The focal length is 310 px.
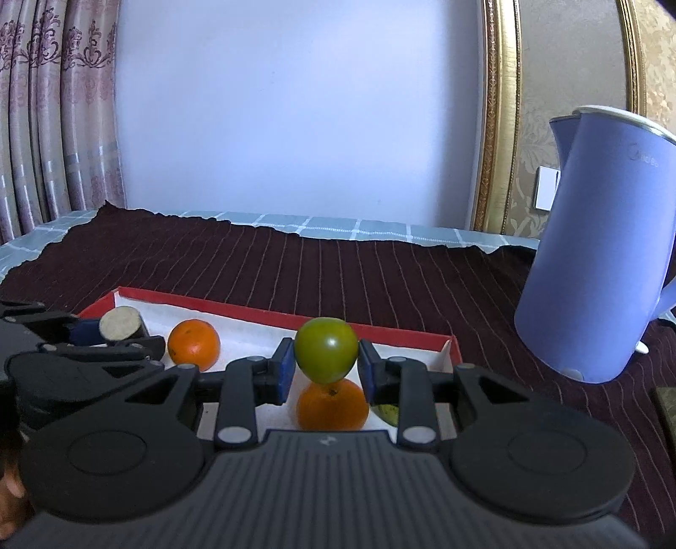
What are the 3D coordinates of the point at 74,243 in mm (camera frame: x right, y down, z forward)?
(-484, -49, 452)

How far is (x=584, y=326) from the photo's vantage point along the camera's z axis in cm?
19.4

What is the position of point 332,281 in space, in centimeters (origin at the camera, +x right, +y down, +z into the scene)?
(0.4, 1.4, 36.0)

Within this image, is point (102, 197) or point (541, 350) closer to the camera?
point (541, 350)

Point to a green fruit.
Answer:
[389, 413]

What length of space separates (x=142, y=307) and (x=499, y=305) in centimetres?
37.5

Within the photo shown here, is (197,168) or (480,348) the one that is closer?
(480,348)

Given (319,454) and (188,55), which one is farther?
(188,55)

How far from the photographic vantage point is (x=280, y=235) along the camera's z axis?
1.557 feet

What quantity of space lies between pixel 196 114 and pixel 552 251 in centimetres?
94.8

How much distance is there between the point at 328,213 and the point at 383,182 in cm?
16.8

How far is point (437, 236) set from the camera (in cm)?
50.9

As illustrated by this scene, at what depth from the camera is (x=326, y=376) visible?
0.13 metres

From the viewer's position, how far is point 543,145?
492 millimetres

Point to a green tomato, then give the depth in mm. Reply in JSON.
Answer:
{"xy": [326, 355], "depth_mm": 127}

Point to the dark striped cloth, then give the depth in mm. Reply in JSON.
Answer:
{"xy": [338, 270], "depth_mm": 380}

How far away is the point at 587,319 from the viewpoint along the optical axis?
7.57 inches

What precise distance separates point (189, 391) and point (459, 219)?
29.95 inches

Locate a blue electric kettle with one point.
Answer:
(600, 270)

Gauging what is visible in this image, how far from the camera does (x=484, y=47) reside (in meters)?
0.45

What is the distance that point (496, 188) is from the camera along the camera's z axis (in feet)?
1.84
